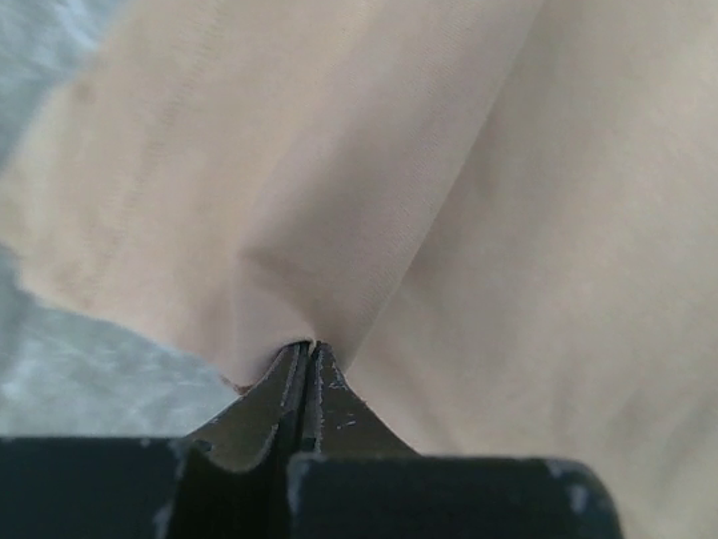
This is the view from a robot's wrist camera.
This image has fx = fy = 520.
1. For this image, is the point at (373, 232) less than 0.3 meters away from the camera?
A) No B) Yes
B) Yes
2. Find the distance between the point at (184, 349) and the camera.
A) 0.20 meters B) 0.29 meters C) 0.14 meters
A) 0.20 meters
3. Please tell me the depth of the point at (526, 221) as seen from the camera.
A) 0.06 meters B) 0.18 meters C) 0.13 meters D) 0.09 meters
B) 0.18 meters
